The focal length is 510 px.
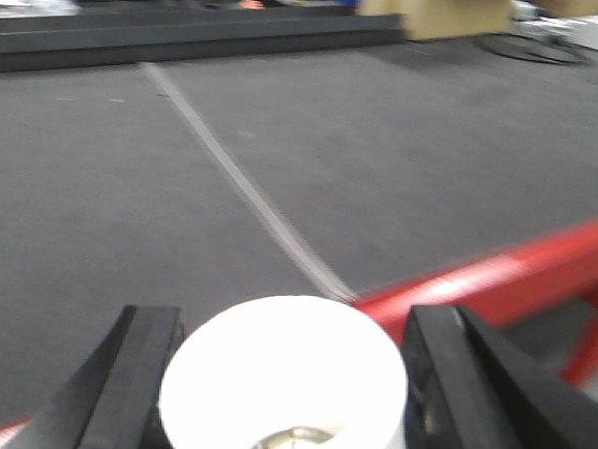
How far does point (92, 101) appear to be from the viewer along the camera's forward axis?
1010mm

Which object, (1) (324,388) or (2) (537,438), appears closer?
(2) (537,438)

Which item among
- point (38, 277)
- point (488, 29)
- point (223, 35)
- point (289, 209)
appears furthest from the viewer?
point (488, 29)

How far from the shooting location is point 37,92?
40.69 inches

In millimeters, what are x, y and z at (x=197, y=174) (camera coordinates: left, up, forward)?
(160, 79, 802)

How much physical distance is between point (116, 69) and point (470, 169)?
81.5 cm

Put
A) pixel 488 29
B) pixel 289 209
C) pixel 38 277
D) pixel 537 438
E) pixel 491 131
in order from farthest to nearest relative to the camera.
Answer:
pixel 488 29, pixel 491 131, pixel 289 209, pixel 38 277, pixel 537 438

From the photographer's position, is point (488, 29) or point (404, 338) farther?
point (488, 29)

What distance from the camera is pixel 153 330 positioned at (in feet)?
0.353

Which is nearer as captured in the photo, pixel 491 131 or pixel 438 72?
pixel 491 131

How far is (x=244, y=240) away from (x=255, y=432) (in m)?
0.560

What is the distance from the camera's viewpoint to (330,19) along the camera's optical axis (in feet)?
4.570

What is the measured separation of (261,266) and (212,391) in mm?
526

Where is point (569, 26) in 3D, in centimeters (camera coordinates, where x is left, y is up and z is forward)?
(-88.9, 65.3, 168.4)

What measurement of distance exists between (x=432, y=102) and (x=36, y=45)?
0.866 meters

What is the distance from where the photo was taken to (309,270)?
0.629 metres

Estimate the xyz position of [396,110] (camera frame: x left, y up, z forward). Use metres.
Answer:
(-0.207, 0.242, 1.077)

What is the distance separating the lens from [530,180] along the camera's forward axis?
0.850 meters

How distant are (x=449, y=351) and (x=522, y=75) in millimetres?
1407

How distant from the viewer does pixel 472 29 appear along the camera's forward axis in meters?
1.669

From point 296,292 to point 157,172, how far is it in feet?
1.120

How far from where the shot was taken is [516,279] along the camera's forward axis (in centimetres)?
55.7

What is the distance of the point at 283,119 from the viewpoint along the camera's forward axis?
3.301 feet
